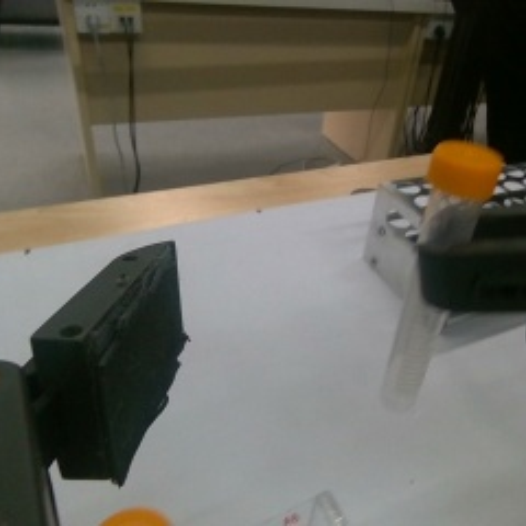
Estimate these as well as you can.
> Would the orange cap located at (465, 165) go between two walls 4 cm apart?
Yes.
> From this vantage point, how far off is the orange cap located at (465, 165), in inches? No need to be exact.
Approximately 6 in.
